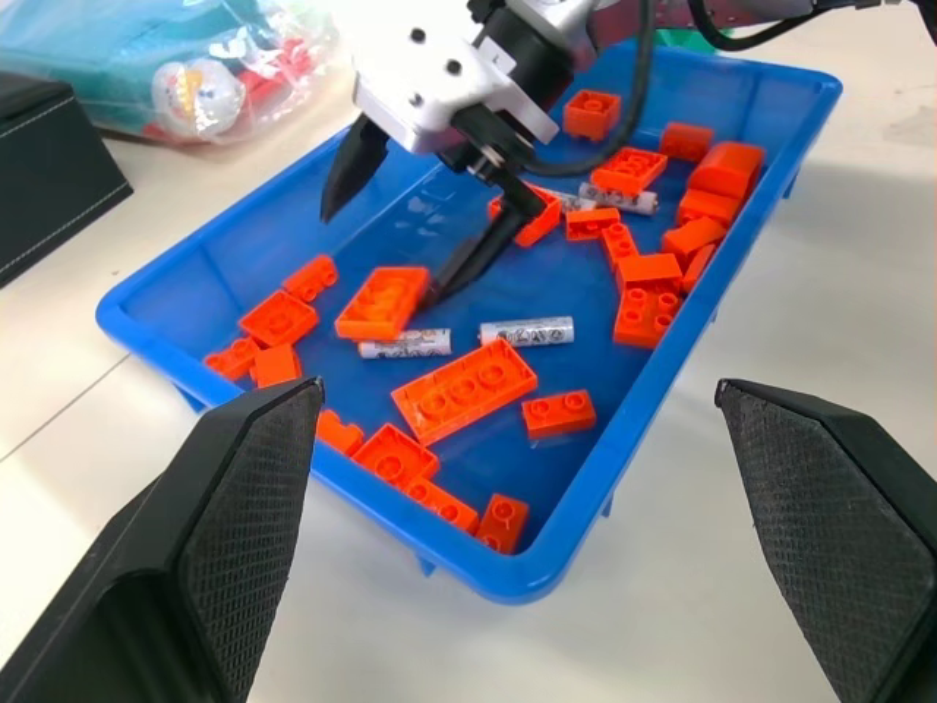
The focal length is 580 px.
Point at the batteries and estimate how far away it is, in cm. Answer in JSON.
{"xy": [527, 331], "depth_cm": 27.8}
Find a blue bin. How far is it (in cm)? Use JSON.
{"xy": [762, 135], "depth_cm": 35.9}
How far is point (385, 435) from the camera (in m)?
0.25
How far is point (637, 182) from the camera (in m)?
0.33
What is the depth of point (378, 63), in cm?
21.4
